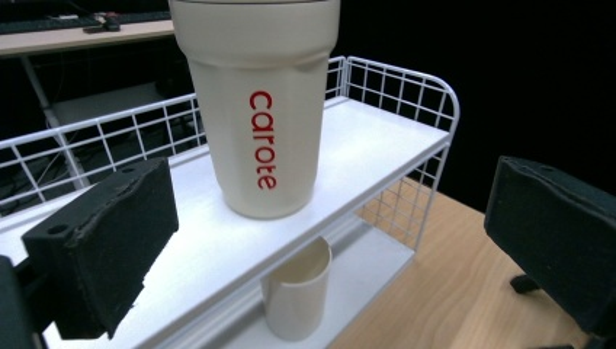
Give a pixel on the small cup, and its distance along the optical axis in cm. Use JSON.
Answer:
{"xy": [298, 295], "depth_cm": 28.3}

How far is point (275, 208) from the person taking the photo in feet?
0.70

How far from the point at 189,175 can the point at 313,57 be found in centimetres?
15.3

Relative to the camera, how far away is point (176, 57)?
2.18 metres

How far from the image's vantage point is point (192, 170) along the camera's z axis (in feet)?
0.88

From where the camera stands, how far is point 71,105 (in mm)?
1786

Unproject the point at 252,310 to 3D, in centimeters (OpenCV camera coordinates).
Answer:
(-6.5, 15.6, 36.2)

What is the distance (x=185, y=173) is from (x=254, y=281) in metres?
0.12

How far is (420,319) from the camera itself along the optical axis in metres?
0.38

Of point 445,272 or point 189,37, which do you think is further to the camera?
point 445,272

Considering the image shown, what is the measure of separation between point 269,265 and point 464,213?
45.2cm

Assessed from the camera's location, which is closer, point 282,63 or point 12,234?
point 282,63

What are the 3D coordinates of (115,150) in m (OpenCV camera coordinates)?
(-1.294, -0.163, 2.104)

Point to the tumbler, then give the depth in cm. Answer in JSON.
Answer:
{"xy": [259, 109], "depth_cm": 17.2}

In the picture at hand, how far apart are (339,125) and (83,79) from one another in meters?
2.20

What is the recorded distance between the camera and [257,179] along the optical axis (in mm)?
199

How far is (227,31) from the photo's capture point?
0.15 m

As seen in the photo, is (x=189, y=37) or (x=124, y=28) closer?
(x=189, y=37)

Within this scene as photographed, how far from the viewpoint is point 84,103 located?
1.81 metres
